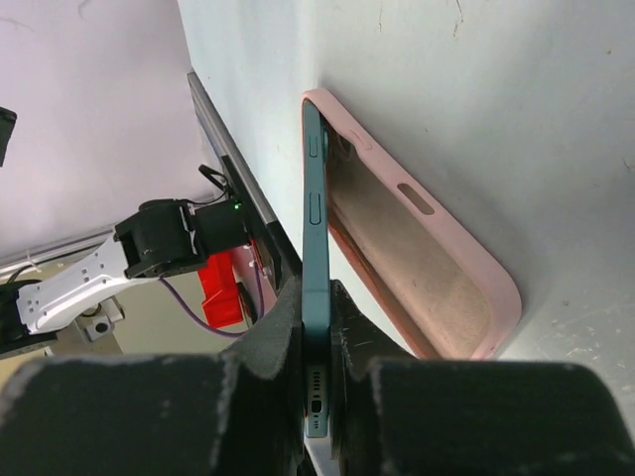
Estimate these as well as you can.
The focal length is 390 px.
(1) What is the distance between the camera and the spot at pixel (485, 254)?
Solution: 12.7 centimeters, roughly.
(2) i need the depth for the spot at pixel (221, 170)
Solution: Somewhere near 59.6 centimeters.
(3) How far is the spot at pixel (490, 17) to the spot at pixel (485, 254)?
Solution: Somewhere around 7.0 centimeters.
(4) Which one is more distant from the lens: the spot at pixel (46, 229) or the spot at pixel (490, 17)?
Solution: The spot at pixel (46, 229), it's more distant.
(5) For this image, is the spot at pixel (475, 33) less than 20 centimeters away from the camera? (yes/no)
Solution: yes
